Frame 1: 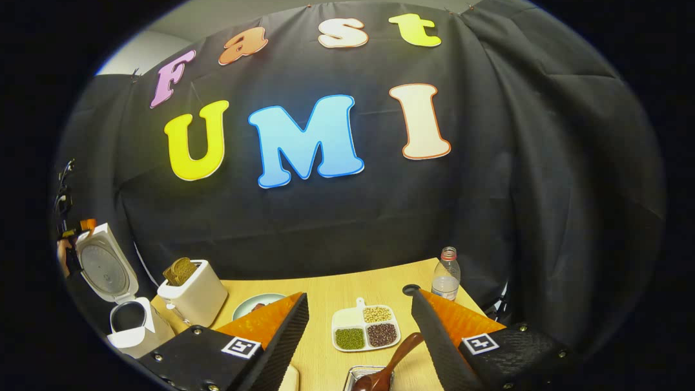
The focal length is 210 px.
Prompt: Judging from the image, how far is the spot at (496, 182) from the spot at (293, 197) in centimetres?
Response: 80.4 centimeters

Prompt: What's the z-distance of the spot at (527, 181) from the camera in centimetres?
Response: 57.1 centimeters

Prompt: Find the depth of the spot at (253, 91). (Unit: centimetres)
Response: 66.7 centimeters

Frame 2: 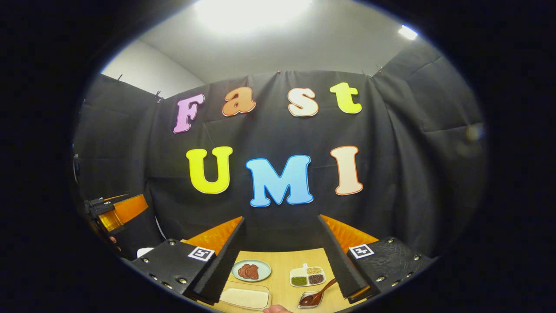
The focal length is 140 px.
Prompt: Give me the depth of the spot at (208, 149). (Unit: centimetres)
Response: 87.0 centimeters

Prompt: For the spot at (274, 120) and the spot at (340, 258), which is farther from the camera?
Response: the spot at (274, 120)

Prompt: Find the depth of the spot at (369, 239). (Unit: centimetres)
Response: 7.7 centimeters

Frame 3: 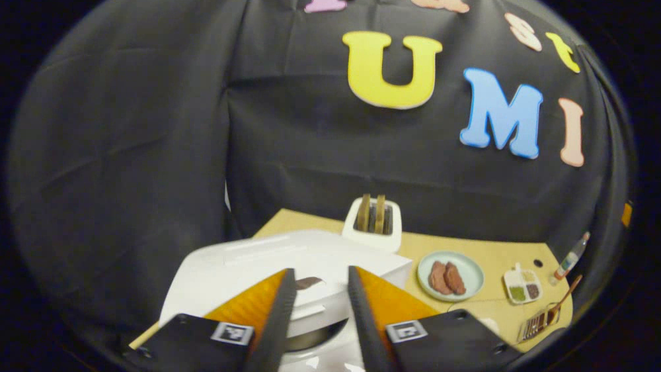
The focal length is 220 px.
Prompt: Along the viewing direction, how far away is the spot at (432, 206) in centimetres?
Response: 73.2 centimeters

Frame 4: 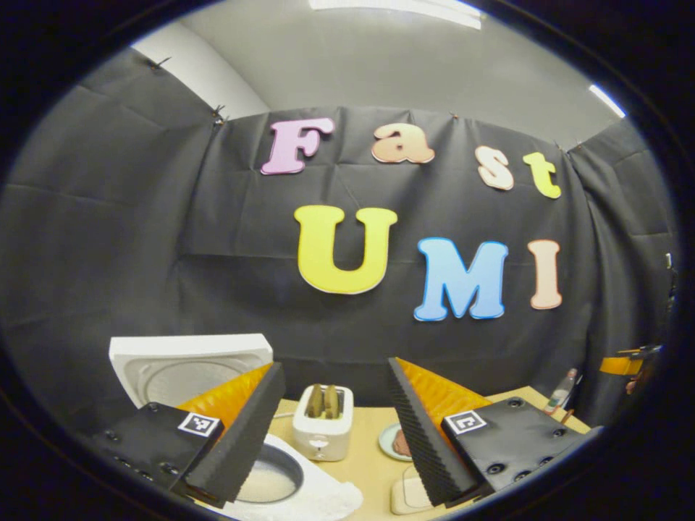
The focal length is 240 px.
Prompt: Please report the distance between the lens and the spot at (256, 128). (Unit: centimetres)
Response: 91.4 centimeters

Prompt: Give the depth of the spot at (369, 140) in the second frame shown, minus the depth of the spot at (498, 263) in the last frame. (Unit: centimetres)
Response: 11.5 centimeters

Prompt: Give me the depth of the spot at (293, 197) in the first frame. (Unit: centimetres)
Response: 72.1 centimeters

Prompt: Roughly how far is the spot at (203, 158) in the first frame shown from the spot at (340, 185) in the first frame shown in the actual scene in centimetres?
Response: 55.6 centimeters

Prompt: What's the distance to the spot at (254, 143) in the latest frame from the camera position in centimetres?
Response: 89.6 centimeters

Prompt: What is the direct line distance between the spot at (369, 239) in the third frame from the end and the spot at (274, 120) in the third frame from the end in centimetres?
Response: 92.4 centimeters

